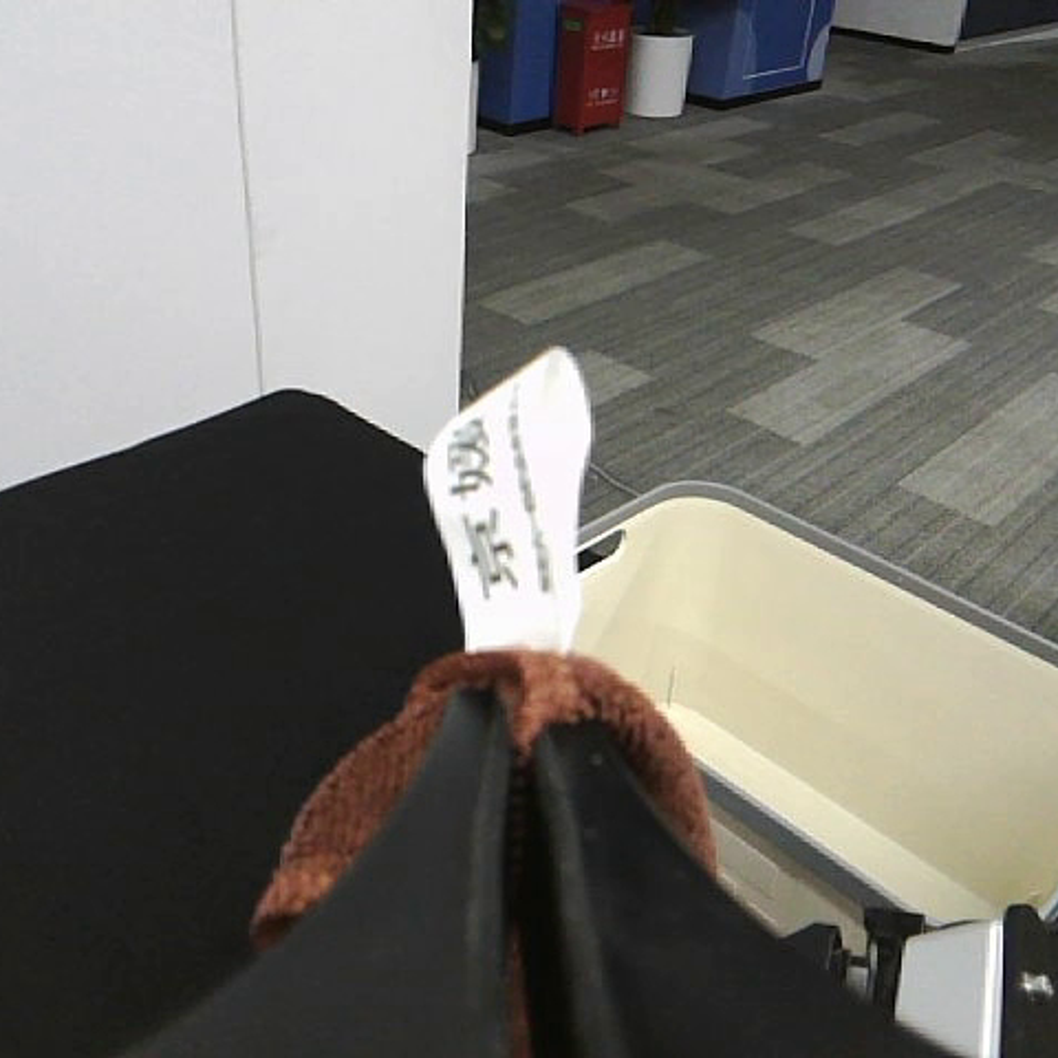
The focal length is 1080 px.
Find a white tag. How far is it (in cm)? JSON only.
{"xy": [505, 463], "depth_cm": 13.4}
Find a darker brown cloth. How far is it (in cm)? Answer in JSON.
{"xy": [545, 688], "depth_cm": 11.0}
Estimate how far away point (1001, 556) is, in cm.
245.1
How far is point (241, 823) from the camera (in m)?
0.780
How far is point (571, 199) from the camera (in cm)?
452.3
